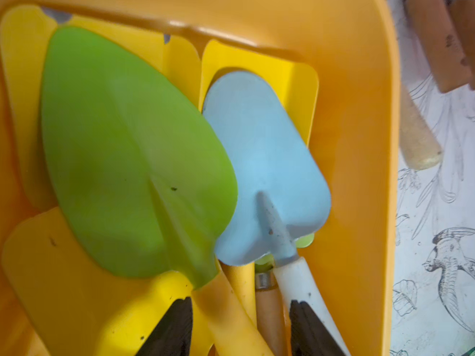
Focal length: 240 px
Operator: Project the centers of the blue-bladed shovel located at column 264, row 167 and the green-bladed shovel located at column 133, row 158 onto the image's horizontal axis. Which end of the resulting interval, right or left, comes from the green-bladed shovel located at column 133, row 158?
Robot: left
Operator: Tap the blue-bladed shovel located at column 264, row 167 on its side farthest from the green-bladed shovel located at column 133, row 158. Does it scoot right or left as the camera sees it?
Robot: left
